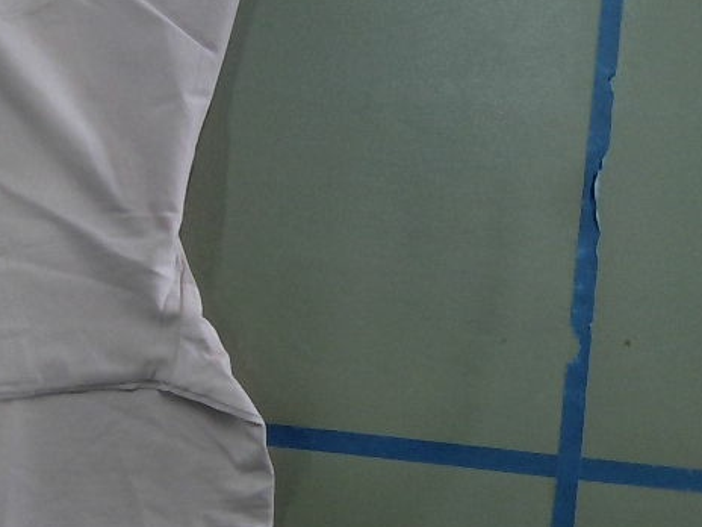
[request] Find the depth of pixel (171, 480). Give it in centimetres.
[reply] 30.4
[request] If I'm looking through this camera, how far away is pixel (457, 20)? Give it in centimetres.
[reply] 32.3
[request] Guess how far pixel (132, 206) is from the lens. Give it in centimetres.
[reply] 31.2
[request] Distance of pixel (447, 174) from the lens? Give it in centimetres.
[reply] 31.7
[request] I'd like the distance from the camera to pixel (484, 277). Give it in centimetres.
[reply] 31.3
